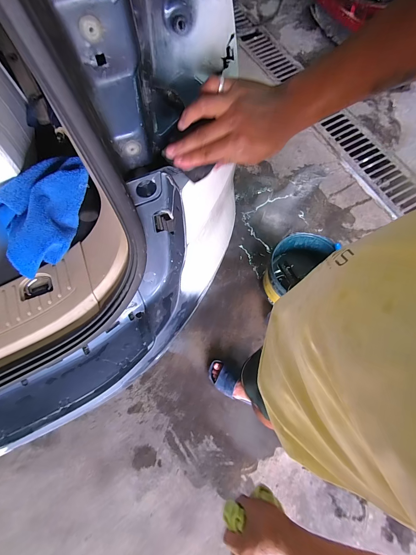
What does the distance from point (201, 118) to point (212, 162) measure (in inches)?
2.12

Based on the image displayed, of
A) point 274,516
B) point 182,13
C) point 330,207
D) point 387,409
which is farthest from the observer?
point 330,207

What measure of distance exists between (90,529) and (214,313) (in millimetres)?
1005

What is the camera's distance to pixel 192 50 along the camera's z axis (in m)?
0.370

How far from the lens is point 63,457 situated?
1139 millimetres

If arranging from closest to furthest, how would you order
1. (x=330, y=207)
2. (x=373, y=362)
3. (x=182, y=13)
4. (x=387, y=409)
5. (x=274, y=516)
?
(x=387, y=409), (x=373, y=362), (x=182, y=13), (x=274, y=516), (x=330, y=207)

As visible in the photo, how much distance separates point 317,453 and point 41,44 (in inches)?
22.20

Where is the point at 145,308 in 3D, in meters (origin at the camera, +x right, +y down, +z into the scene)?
(-0.133, 0.063, 0.545)

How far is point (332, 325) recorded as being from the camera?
291 millimetres

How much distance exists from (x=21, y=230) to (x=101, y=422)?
1.034 meters

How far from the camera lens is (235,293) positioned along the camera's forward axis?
1359 millimetres

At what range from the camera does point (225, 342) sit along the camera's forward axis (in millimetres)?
1308

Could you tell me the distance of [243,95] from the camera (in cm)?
30.4

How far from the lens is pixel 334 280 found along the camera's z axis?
32.6 cm

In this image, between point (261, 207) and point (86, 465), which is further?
point (261, 207)

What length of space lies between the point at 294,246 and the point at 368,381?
1.051 meters

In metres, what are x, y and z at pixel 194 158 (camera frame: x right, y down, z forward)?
(-0.018, -0.159, 0.335)

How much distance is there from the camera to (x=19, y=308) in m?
0.484

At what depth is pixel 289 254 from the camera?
4.073 ft

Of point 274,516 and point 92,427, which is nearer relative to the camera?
point 274,516

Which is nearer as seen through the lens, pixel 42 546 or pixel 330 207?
pixel 42 546

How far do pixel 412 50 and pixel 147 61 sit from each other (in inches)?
12.20

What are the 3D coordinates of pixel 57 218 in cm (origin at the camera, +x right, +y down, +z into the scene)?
(-28.2, -11.2, 47.4)
